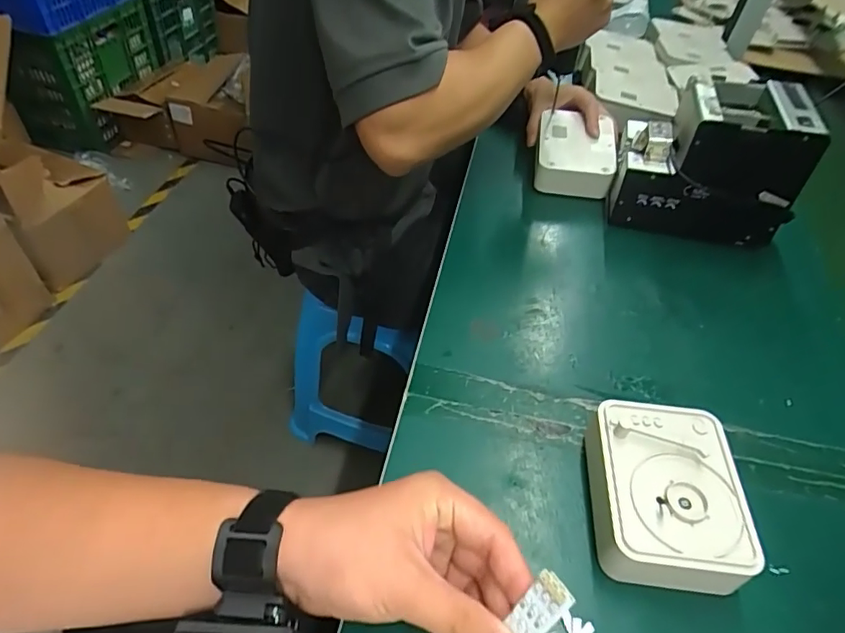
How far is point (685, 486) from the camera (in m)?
0.374
